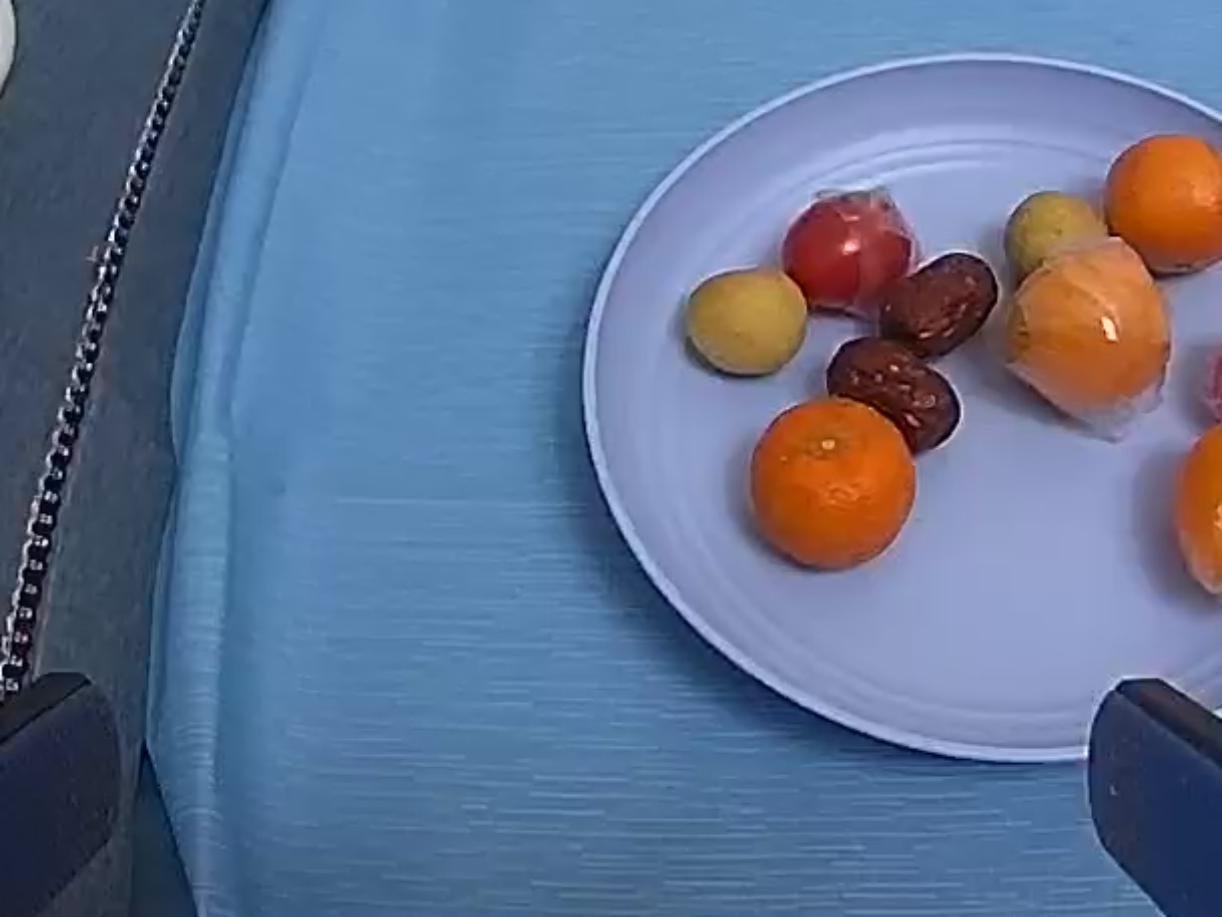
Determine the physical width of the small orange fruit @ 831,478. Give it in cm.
3.7
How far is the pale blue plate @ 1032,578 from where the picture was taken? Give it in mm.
324
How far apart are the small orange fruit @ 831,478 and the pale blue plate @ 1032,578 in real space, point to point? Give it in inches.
2.1
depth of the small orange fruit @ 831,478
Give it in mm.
318
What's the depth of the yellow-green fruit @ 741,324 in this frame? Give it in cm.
35.4
